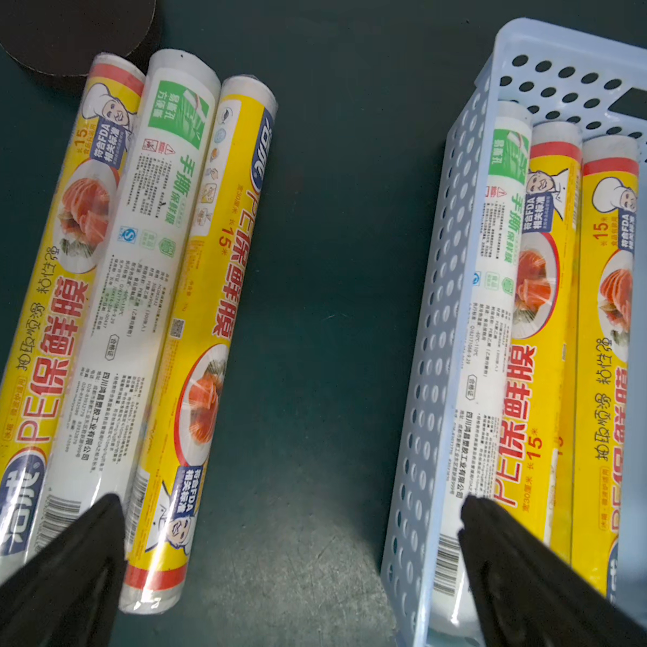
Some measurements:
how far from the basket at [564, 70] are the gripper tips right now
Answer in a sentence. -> From the end effector fingertips to the basket at [564, 70] it is 0.271 m.
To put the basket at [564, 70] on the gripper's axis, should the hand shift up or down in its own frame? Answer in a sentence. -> In gripper coordinates, pointing straight at the basket at [564, 70] requires the gripper to move up.
